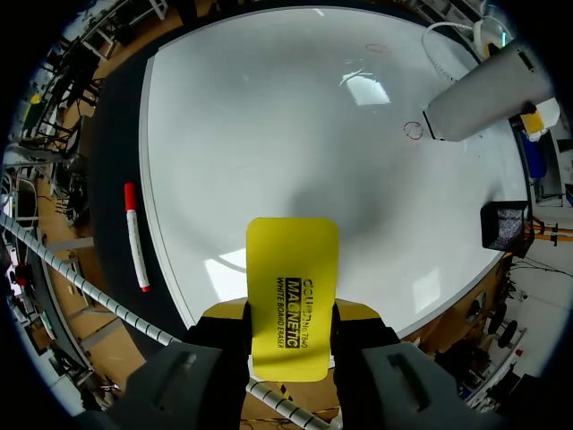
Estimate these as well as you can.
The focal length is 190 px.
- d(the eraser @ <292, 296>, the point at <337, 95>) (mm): 218
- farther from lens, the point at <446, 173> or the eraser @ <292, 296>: point at <446, 173>
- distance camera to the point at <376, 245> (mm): 191
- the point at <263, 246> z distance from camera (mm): 90
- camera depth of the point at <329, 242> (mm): 90
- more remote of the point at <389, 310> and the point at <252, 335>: point at <389, 310>
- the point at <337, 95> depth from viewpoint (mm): 187
